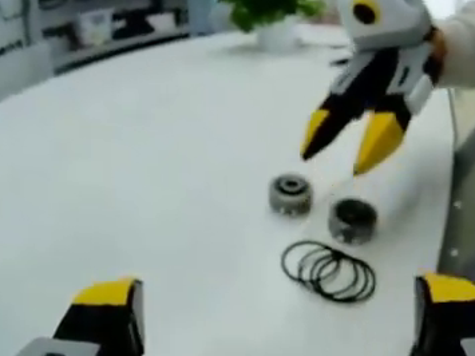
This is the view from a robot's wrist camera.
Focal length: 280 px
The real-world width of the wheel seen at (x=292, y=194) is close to 3.8 centimetres.
